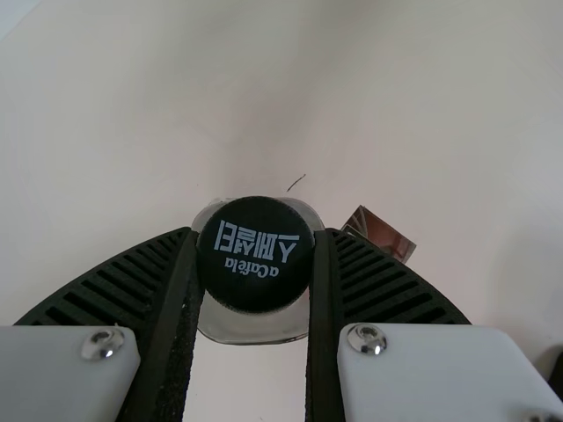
Input: How far into the scene is the coffee bottle located at column 256, row 255, counting from the camera in centimetres?
Output: 11.2 cm.
Input: How far into the scene is the spot at pixel column 73, row 214, counting from the camera in centimetres?
Output: 29.7 cm.
Input: How far into the scene is the spot at pixel column 337, row 250, counting from the camera in centimetres?
Output: 11.1 cm.
Input: How far into the scene is the spot at pixel column 275, row 40, counting from the camera in centimetres?
Output: 33.6 cm.
Input: How far into the scene is the spot at pixel column 223, row 392, counting from the camera in centimetres?
Output: 26.6 cm.
